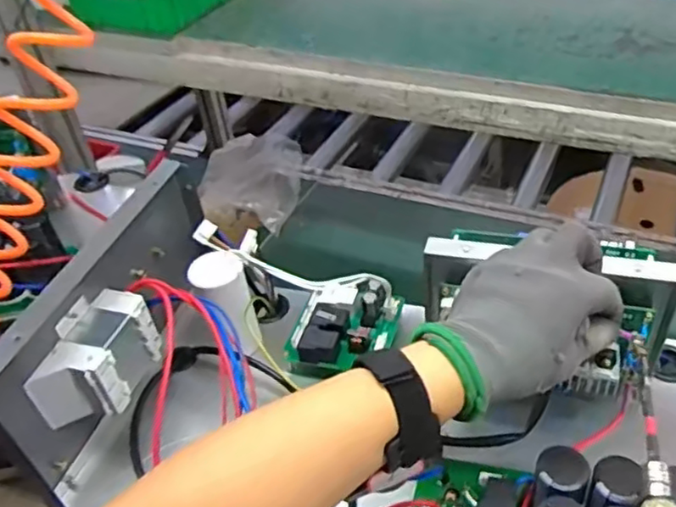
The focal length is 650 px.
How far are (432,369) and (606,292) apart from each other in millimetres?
132

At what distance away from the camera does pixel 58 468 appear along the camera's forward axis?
0.492 metres

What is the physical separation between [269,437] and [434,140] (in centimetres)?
163.5

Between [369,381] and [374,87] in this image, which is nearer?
[369,381]

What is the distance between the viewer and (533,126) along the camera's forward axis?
0.680 metres

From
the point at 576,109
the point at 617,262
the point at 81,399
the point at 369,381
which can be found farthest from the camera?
the point at 576,109

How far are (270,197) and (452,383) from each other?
809 mm

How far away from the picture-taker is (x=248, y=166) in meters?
1.141

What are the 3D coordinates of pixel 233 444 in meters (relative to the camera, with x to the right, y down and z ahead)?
(-0.048, 0.090, 0.307)

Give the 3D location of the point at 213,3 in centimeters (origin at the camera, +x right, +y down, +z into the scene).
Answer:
(-16.5, -33.6, 92.1)

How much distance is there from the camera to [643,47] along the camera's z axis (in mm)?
704

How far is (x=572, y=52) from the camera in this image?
0.708 meters

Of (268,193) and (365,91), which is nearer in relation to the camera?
(365,91)

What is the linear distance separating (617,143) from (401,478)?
0.428 metres

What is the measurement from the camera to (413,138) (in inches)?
54.37

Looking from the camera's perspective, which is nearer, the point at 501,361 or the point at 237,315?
the point at 501,361

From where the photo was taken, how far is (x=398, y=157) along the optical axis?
1.363m

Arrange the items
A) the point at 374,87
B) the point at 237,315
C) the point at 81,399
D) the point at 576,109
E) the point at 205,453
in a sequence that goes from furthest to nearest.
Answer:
the point at 374,87, the point at 576,109, the point at 237,315, the point at 81,399, the point at 205,453

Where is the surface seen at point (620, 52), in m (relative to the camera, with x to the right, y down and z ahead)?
(0.307, -0.217, 0.698)

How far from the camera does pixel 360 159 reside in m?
1.882

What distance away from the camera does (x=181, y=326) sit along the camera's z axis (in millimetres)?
629

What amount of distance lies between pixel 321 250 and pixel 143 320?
2.213 ft

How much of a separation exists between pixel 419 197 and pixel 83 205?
2.004ft
